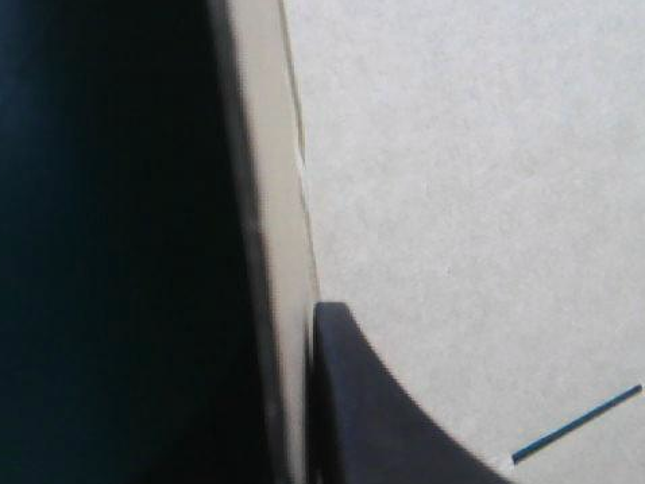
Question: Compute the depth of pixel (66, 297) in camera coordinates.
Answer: 140 millimeters

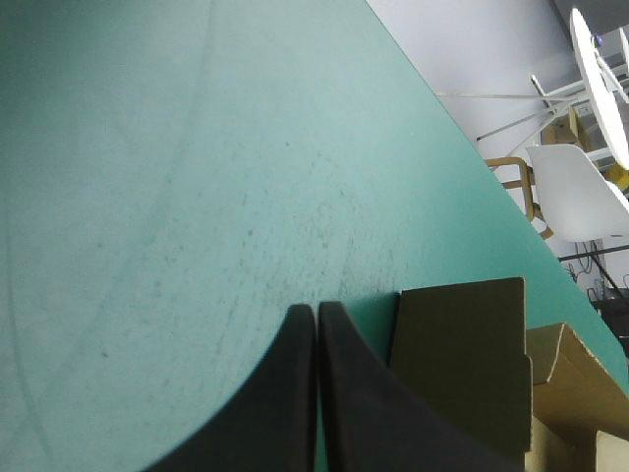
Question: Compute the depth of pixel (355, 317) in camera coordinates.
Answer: 376 millimeters

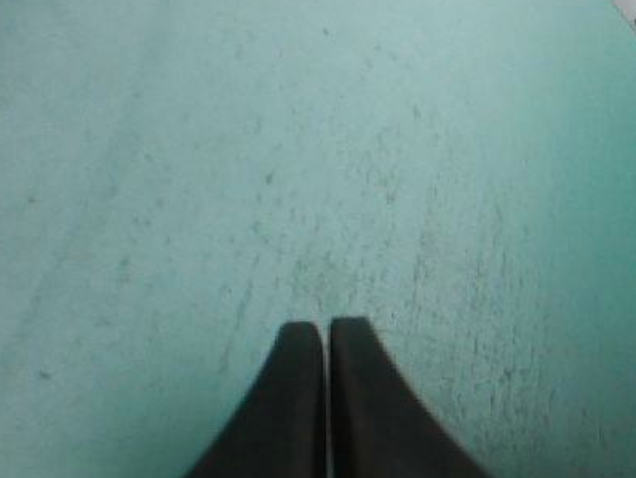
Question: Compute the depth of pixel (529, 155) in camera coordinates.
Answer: 474 millimeters

